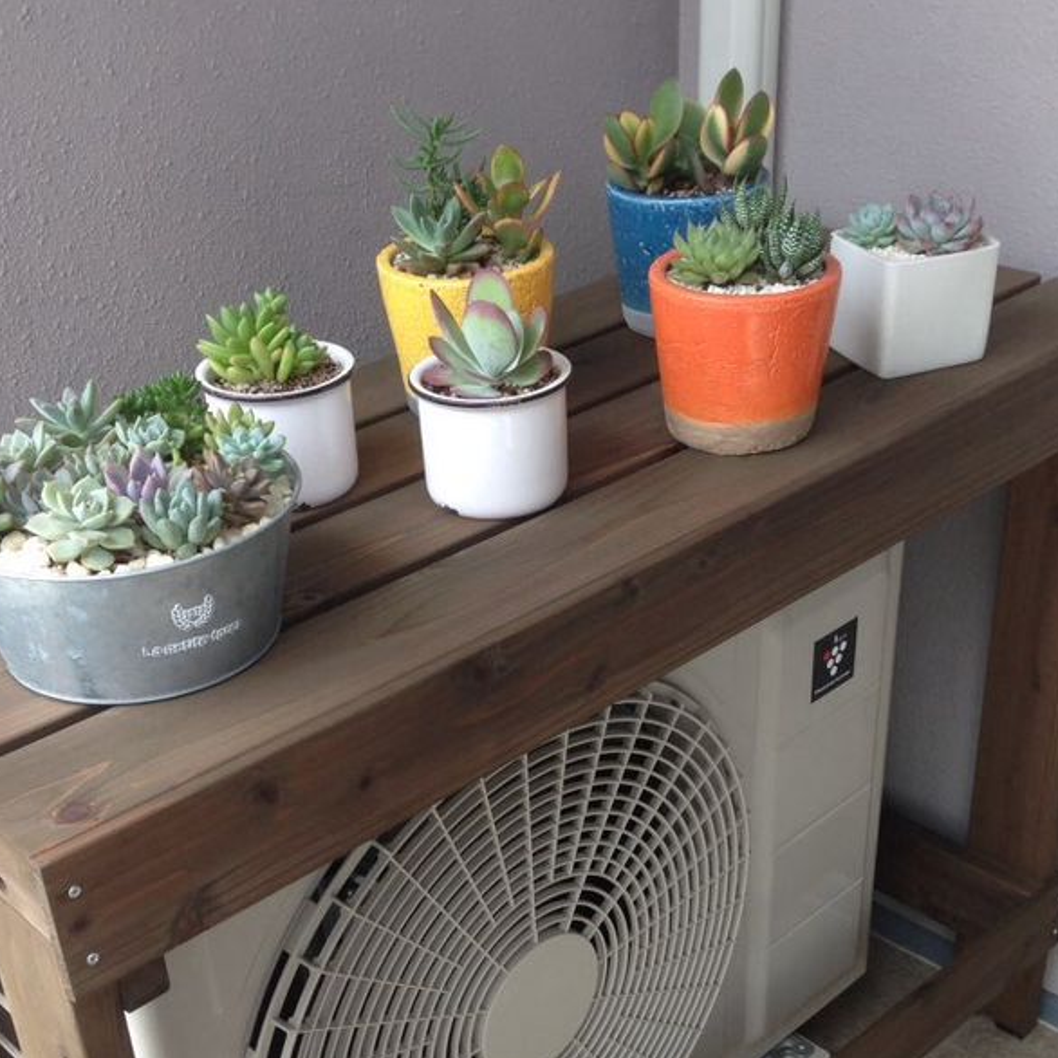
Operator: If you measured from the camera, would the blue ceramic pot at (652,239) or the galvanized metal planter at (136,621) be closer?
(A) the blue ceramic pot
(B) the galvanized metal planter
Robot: B
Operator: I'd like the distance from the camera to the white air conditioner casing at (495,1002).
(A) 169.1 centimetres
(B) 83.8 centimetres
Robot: A
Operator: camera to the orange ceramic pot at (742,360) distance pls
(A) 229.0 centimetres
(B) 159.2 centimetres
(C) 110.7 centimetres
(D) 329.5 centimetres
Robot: B
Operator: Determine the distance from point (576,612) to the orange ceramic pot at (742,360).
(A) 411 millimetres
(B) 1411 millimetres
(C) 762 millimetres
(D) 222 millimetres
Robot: D
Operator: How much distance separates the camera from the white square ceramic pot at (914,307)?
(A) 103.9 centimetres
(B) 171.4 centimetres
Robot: B
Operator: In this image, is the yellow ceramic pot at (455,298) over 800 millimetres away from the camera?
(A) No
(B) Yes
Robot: B
